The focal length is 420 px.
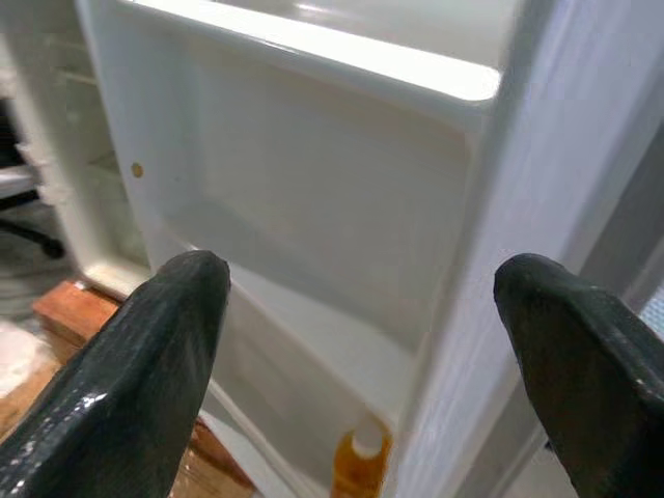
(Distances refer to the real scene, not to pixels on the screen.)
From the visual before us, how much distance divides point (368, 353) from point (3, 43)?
0.727m

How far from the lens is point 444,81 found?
0.166m

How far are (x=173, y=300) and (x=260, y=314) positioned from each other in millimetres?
282

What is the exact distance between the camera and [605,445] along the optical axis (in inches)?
2.55

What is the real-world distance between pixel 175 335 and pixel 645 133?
180mm

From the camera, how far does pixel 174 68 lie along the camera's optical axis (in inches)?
14.67

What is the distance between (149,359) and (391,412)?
0.245 metres

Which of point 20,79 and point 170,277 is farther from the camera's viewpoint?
point 20,79

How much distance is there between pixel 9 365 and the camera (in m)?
0.982

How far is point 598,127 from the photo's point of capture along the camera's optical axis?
0.144 metres

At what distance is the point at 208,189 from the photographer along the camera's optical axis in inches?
17.91

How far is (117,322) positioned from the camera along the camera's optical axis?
0.067 metres

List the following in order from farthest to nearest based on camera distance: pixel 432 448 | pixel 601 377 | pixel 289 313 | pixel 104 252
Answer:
pixel 104 252 → pixel 289 313 → pixel 432 448 → pixel 601 377

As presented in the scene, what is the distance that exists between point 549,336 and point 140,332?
7.3 centimetres

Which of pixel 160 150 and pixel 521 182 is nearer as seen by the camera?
pixel 521 182

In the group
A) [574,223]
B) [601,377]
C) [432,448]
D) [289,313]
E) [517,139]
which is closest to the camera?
[601,377]

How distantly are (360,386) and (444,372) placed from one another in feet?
0.332

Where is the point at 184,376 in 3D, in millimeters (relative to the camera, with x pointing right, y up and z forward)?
(-26, -23, 73)

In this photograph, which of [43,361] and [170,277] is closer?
[170,277]

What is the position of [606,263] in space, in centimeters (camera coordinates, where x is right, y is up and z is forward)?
(13.8, -1.0, 20.7)

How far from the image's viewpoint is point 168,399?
2.64 inches

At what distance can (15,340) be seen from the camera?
1.039 m

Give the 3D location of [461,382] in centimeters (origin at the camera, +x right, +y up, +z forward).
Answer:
(6.9, -7.4, 22.2)
